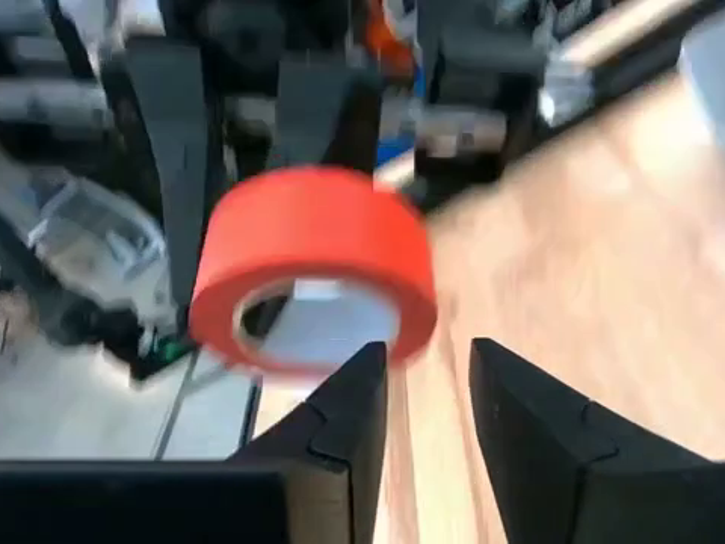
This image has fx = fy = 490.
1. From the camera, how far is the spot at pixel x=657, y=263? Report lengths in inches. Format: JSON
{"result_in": 12.9}
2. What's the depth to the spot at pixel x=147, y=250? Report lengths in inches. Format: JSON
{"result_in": 129.2}
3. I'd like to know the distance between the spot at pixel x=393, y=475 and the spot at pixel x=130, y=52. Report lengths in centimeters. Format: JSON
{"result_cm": 31.5}
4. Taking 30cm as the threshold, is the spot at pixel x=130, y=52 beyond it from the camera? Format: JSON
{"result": false}
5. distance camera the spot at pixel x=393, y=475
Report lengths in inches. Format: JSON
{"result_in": 14.0}
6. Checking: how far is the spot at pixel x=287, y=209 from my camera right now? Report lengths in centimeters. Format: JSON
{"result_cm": 10.2}
